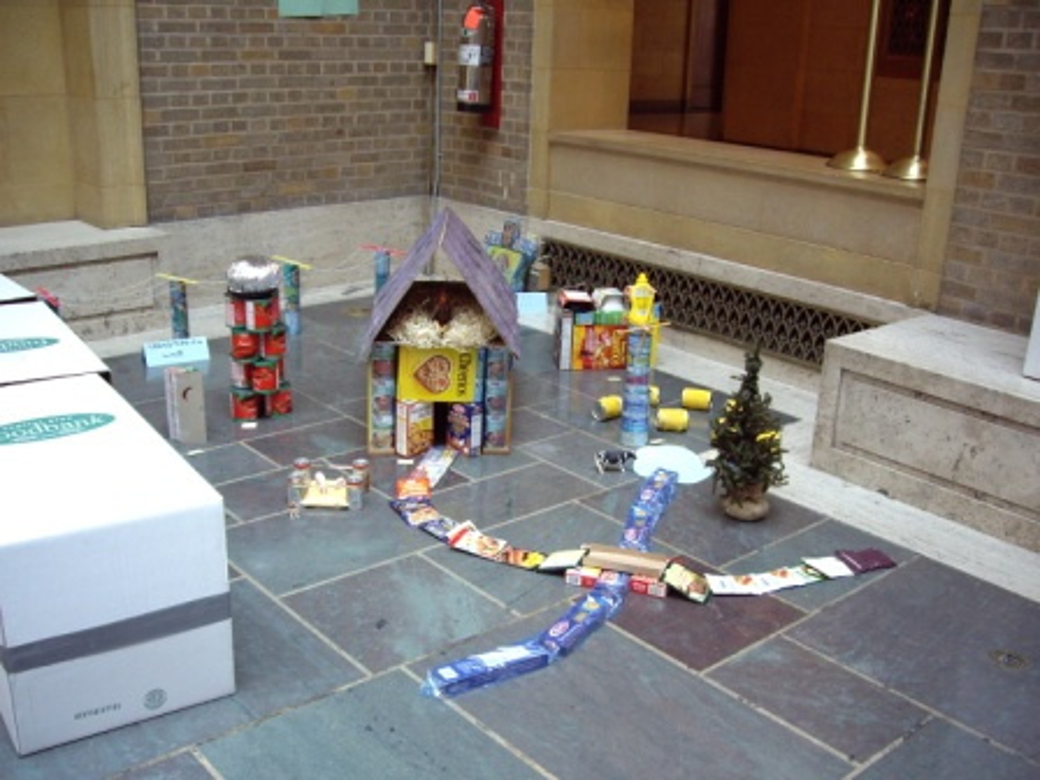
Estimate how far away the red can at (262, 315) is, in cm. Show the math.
Edges: (262, 297), (262, 330)
True span ≈ 17.2 cm
Apparent span = 330 - 297 = 33 px
Focal length ≈ 1130 px
Depth = focal length * true span / apparent span = 1130 * 17.2 / 33 = 589.0 cm
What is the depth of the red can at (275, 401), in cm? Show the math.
Edges: (285, 382), (285, 414)
True span ≈ 18.2 cm
Apparent span = 414 - 382 = 32 px
Depth = focal length * true span / apparent span = 1130 * 18.2 / 32 = 642.7 cm
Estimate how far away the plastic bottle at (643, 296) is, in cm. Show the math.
Edges: (641, 272), (641, 326)
True span ≈ 33.0 cm
Apparent span = 326 - 272 = 54 px
Depth = focal length * true span / apparent span = 1130 * 33.0 / 54 = 690.6 cm
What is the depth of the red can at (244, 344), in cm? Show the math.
Edges: (244, 329), (244, 359)
True span ≈ 15.8 cm
Apparent span = 359 - 329 = 30 px
Depth = focal length * true span / apparent span = 1130 * 15.8 / 30 = 595.1 cm
